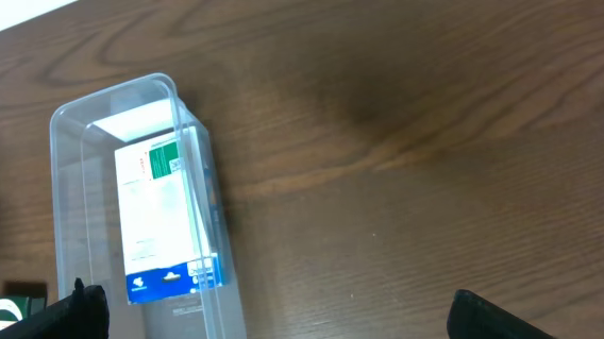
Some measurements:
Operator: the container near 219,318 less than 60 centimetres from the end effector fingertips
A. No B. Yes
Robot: B. Yes
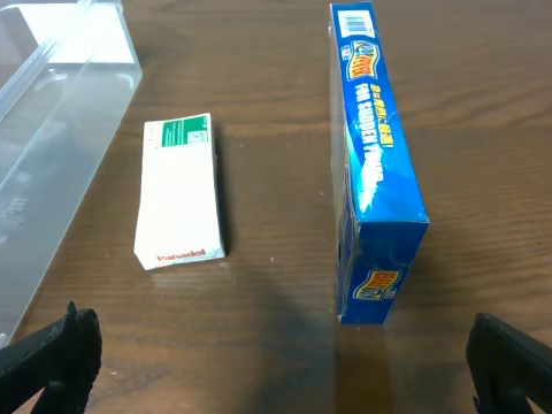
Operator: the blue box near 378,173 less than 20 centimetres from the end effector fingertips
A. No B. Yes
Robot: B. Yes
